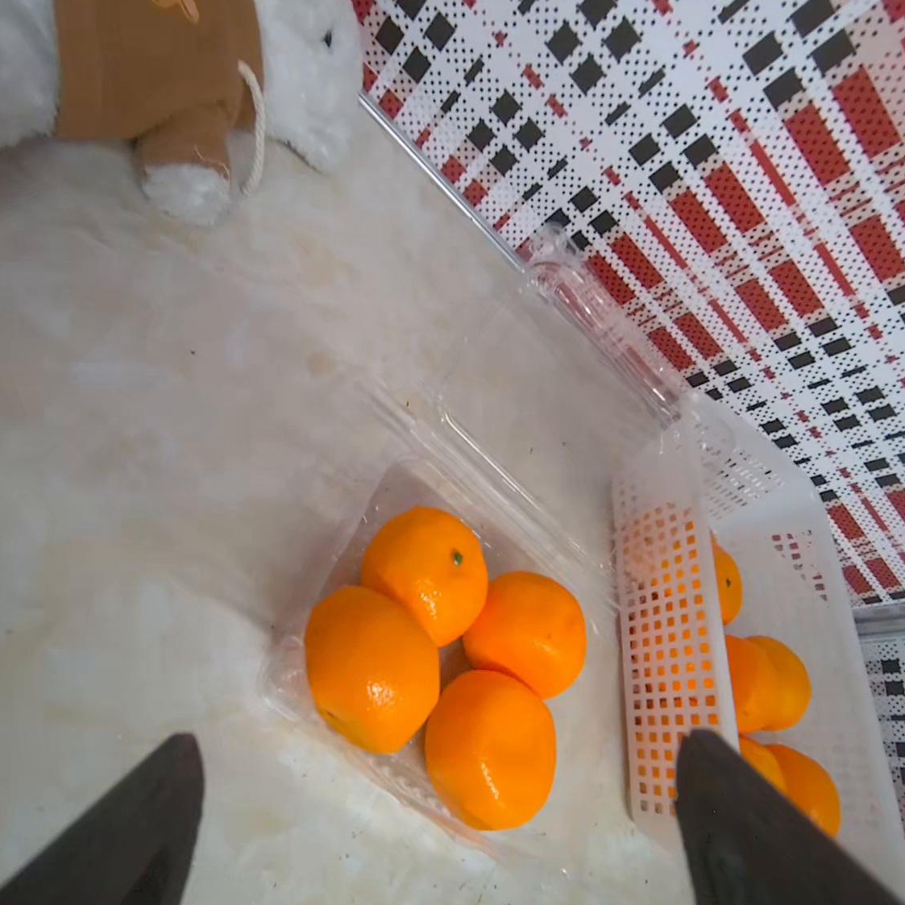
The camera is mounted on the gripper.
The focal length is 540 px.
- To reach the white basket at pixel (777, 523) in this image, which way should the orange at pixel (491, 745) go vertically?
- up
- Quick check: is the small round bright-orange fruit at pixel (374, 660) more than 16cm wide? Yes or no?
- no
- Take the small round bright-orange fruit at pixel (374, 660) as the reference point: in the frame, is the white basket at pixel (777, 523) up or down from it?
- up
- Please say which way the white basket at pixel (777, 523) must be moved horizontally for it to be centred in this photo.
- left
